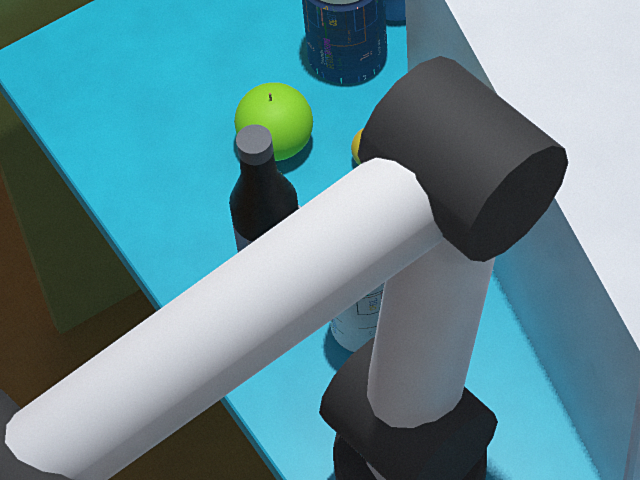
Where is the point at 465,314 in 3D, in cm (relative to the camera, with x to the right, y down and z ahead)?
(11.0, 5.6, 147.8)

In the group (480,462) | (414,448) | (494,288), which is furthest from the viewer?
(494,288)

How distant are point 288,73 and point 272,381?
34.9 centimetres

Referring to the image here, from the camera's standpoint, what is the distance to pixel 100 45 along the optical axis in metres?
1.99

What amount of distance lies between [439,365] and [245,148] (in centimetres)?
25.8

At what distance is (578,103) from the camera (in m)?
1.58

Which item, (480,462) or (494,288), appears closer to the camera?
(480,462)

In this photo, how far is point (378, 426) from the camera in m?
1.59

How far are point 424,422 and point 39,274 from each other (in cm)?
93.2

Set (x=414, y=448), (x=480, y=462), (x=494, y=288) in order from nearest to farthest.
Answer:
(x=414, y=448), (x=480, y=462), (x=494, y=288)

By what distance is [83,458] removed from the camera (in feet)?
4.58

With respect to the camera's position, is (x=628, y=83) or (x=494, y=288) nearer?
(x=628, y=83)

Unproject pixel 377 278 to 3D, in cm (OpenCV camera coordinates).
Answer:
(4.1, 2.7, 138.3)

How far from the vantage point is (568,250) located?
5.092 feet

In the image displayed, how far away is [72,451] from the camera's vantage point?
54.78 inches

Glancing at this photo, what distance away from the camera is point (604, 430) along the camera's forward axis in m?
1.64

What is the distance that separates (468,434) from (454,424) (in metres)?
0.03

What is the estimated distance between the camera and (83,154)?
1.92 meters

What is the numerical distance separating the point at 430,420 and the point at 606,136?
26.8 cm

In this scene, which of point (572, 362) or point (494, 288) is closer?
point (572, 362)

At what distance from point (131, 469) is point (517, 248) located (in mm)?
860

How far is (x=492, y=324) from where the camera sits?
1.79 meters

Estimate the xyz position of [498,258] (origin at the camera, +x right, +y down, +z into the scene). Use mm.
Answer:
(163, 17, 1787)
